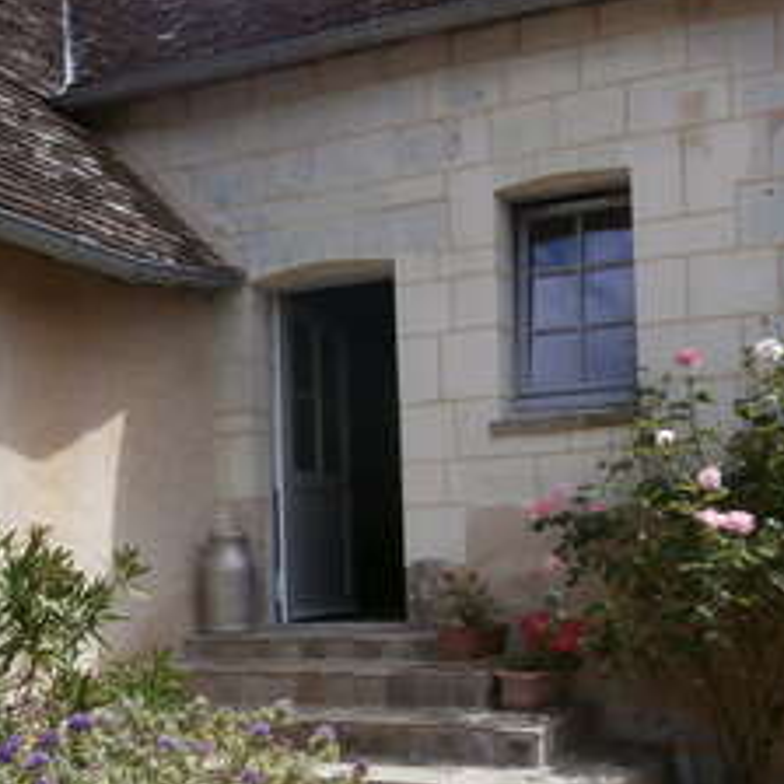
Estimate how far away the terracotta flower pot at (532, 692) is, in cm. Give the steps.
Edge pixels: (495, 689), (562, 691)
Physical size ≈ 28.7 cm
Apparent size = √((562 - 495)² + (691 - 689)²) = 67 px
Focal length ≈ 1240 px
Distance from the camera = focal length × physical size / apparent size = 1240 × 28.7 / 67 = 531.2 cm
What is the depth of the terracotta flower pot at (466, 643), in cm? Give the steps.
Edge pixels: (436, 642), (504, 643)
Physical size ≈ 31.7 cm
Apparent size = √((504 - 436)² + (643 - 642)²) = 68 px
Distance from the camera = focal length × physical size / apparent size = 1240 × 31.7 / 68 = 578.1 cm
